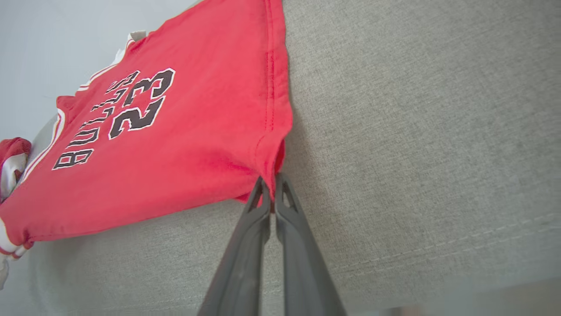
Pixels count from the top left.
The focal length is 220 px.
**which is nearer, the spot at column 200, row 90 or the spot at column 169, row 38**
The spot at column 200, row 90 is closer to the camera.

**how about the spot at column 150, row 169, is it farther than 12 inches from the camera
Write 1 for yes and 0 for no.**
0

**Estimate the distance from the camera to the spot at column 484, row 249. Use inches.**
4.3 inches, roughly.

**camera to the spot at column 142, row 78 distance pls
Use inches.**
I'd say 10.5 inches.

